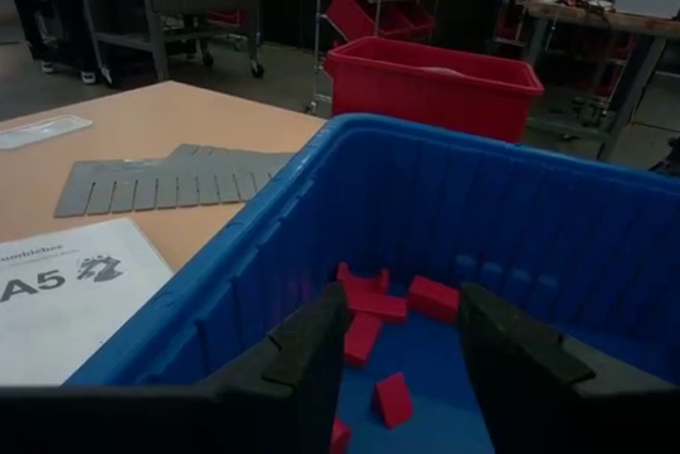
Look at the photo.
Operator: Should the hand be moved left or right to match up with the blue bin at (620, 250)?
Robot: Right, judging by the image.
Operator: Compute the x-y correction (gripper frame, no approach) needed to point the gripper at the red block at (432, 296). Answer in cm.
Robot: It's 5.5 centimeters right and 14.7 centimeters down in the gripper's frame.
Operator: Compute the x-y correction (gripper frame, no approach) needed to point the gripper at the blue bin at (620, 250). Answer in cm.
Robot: The sideways and vertical offset from the gripper's axis to the blue bin at (620, 250) is 21.2 centimeters right and 8.3 centimeters down.
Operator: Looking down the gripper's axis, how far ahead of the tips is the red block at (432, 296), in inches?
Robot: Roughly 10.5 inches.
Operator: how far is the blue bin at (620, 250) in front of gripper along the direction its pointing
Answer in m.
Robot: Something like 0.233 meters.
